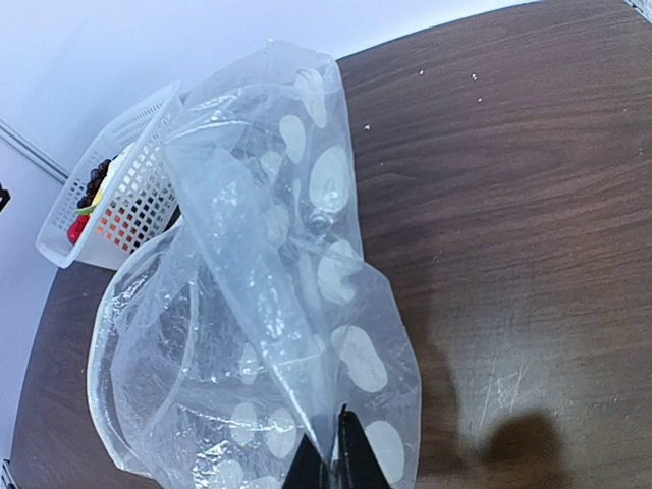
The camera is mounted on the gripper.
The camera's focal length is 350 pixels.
distance camera the point at (381,99)
No need to be exact. Don't use digits.
Answer: thirty-two centimetres
does the point at (67,305) sit closer to the lens than the point at (563,395) does
Yes or no?
Answer: no
What is the depth separation between the point at (619,230) and the point at (63,50), the farther of the two? No need to be exact. Don't use digits.
Answer: twenty-seven centimetres
Compute the depth of the point at (153,84) in camera coordinates. No need to be exact. Don't use digits.
Answer: fifty centimetres
